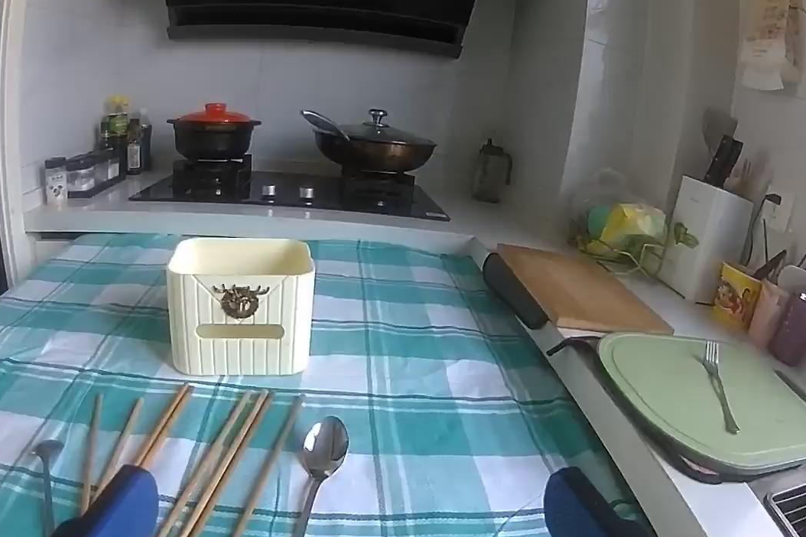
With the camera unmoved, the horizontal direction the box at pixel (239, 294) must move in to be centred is right.
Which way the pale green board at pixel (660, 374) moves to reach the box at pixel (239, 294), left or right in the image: left.
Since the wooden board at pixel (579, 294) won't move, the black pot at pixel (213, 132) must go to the right in the image to meet it.
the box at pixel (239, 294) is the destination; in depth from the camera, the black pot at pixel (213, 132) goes closer
